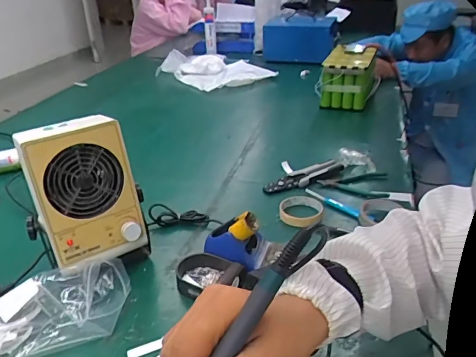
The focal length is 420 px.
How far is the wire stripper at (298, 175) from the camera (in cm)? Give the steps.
Endpoints: (262, 190), (344, 165)
True size ≈ 19.1 cm
Size in pixels = √((344 - 262)² + (190 - 165)²) = 86 px
Depth = focal length · true size / size in pixels = 420 · 19.1 / 86 = 93.3 cm
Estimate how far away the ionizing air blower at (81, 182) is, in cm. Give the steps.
Endpoints: (64, 121), (104, 258)
True size ≈ 22.8 cm
Size in pixels = √((104 - 64)² + (258 - 121)²) = 143 px
Depth = focal length · true size / size in pixels = 420 · 22.8 / 143 = 67.0 cm
